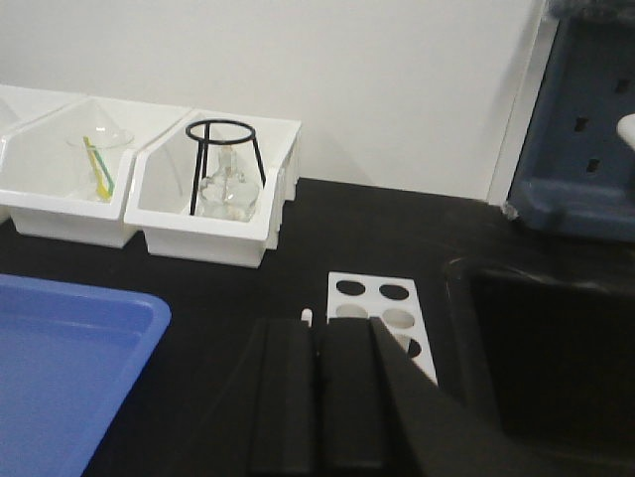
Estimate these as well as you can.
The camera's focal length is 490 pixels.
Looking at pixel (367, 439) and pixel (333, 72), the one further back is pixel (333, 72).
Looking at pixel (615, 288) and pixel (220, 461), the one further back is pixel (615, 288).
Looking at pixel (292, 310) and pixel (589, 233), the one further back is pixel (589, 233).
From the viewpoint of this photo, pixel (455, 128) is 72 centimeters away.
